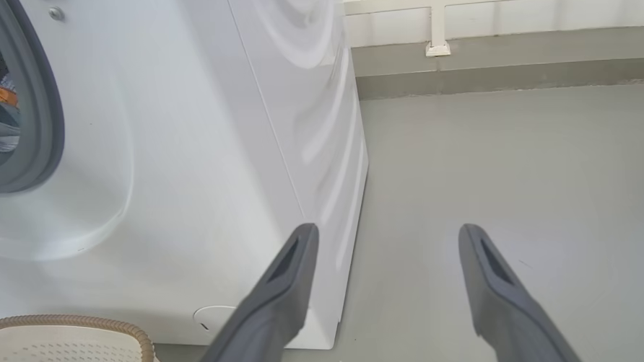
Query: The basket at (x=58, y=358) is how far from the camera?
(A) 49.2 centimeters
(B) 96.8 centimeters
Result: A
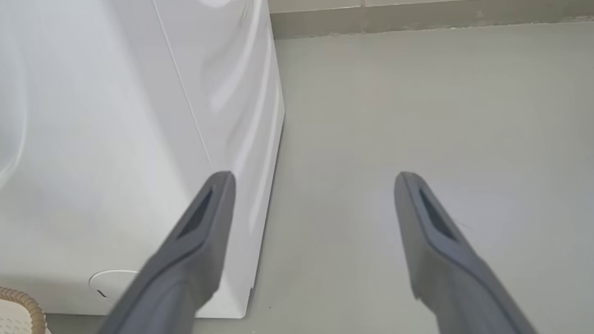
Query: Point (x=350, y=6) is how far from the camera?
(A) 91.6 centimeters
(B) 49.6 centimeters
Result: A
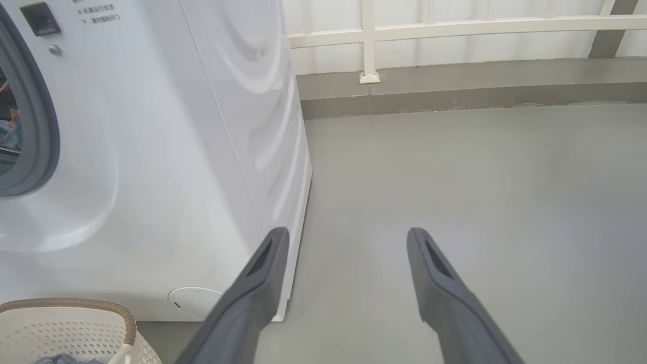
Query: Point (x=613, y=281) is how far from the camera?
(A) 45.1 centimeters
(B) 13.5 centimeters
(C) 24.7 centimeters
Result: A
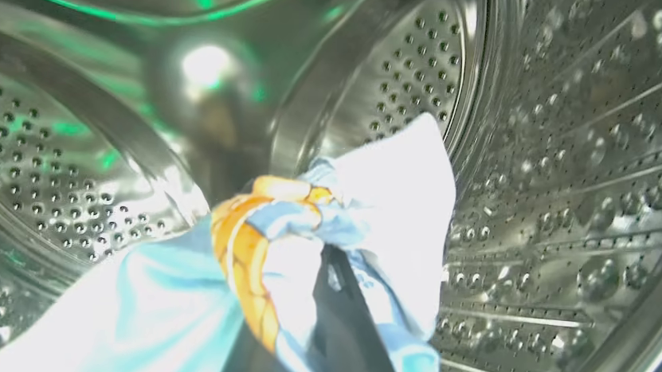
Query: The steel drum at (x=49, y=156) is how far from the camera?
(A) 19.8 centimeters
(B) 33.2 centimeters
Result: B
